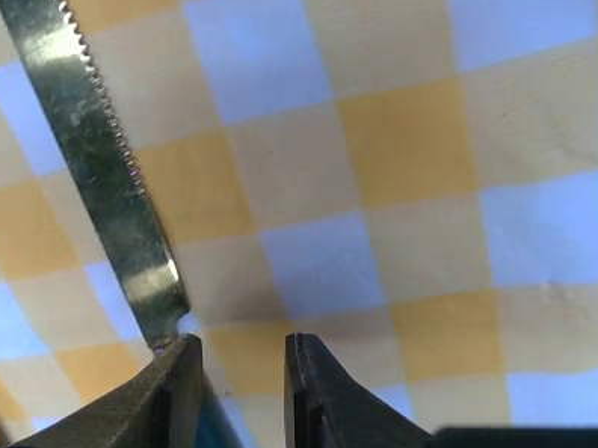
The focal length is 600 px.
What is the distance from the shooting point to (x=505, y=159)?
4.98 inches

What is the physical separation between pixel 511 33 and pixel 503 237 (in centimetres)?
4.3

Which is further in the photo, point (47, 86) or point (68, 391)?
point (68, 391)

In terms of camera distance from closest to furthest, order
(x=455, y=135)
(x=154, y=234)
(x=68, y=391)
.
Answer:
(x=455, y=135)
(x=154, y=234)
(x=68, y=391)

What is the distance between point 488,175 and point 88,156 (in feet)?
0.30

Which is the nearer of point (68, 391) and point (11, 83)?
point (11, 83)

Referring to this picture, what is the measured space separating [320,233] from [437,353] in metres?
0.04

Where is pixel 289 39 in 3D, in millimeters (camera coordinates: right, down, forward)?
(-2, -36, 122)

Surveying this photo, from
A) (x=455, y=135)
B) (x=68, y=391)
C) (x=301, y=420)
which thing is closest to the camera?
(x=301, y=420)

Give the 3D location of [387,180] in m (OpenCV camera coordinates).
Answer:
(0.019, -0.009, 0.132)

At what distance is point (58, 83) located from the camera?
0.13 meters

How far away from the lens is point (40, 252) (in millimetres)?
155

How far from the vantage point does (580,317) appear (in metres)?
0.14

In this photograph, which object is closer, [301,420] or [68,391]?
[301,420]

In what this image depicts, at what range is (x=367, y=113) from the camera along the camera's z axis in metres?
0.13

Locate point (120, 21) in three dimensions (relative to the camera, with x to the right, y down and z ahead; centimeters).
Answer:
(-3.7, -4.2, 12.5)

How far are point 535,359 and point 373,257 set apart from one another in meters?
0.05

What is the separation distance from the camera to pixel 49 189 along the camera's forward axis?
146 millimetres

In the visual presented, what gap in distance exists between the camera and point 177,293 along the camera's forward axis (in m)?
0.15

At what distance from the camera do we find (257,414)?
172 mm

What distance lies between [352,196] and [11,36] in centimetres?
8.2

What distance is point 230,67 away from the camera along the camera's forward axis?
4.97 inches

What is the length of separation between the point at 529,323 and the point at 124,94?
4.26 inches
